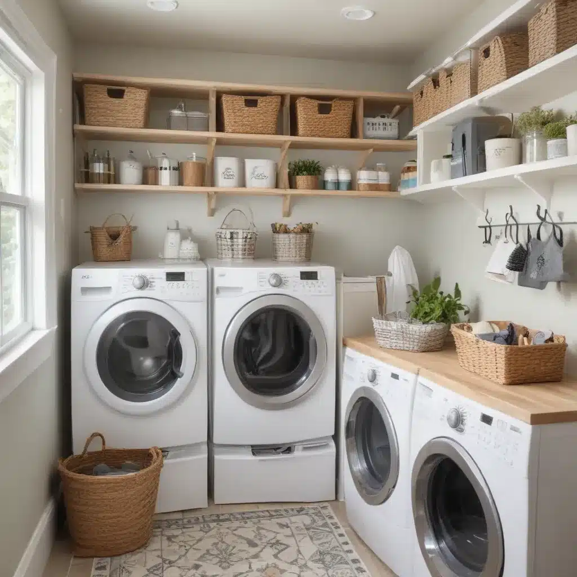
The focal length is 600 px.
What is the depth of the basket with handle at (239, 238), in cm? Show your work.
Edges: (236, 208), (236, 259)
Physical span ≈ 28.0 cm
Span in pixels = 259 - 208 = 51 px
Distance = focal length · physical span / span in pixels = 600 · 28.0 / 51 = 329.4 cm
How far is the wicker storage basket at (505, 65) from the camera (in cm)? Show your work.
Edges: (524, 29), (478, 93)
Physical span ≈ 29.7 cm
Span in pixels = √((524 - 478)² + (93 - 29)²) = 79 px
Distance = focal length · physical span / span in pixels = 600 · 29.7 / 79 = 225.6 cm
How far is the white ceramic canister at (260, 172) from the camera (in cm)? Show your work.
Edges: (244, 174), (276, 174)
Physical span ≈ 17.8 cm
Span in pixels = 276 - 244 = 32 px
Distance = focal length · physical span / span in pixels = 600 · 17.8 / 32 = 333.8 cm
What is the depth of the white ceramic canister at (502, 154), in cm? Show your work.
Edges: (485, 154), (520, 154)
Physical span ≈ 14.0 cm
Span in pixels = 520 - 485 = 35 px
Distance = focal length · physical span / span in pixels = 600 · 14.0 / 35 = 240.0 cm
